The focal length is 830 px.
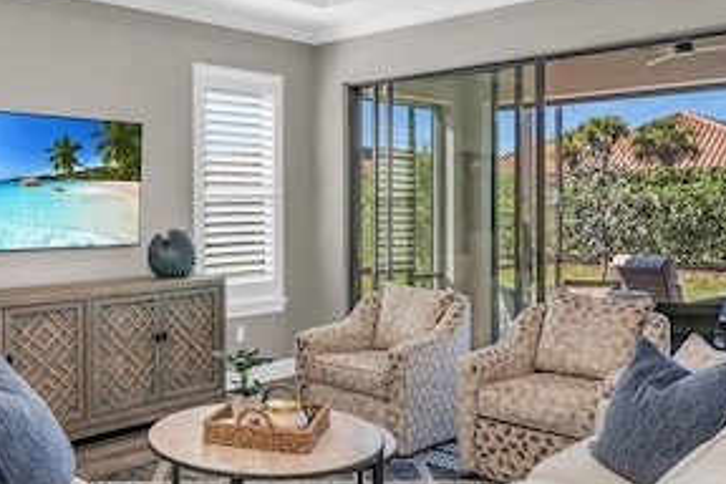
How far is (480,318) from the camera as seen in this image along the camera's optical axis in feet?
19.6

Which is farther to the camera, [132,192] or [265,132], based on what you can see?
[265,132]

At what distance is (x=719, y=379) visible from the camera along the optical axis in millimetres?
2691

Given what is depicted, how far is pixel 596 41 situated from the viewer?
5161mm

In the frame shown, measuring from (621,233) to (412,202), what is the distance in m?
2.01

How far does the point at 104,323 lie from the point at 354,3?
278 cm

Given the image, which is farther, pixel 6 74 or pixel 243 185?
pixel 243 185

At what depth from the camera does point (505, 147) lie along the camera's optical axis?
5617 mm

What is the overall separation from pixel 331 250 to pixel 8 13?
3.00 m

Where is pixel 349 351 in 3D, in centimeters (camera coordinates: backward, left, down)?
(-494, 11, 64)

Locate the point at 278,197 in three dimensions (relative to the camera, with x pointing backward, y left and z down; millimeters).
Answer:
(-6190, 655, -334)

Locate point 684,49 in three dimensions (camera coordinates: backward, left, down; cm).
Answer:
(-550, -192, -119)

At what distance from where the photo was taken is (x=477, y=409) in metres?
4.04

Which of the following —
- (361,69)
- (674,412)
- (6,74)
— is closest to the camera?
(674,412)

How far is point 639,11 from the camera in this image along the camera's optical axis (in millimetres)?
4997

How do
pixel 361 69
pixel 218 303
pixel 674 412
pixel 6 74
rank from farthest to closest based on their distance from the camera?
pixel 361 69
pixel 218 303
pixel 6 74
pixel 674 412

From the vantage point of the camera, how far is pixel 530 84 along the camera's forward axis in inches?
217

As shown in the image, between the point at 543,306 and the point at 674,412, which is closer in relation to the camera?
the point at 674,412

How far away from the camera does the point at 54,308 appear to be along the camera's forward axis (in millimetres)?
4211

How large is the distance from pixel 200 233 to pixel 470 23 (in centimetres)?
227

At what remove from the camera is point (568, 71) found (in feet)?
20.3

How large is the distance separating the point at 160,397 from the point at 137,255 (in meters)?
0.93

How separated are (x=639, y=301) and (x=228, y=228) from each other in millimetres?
2734
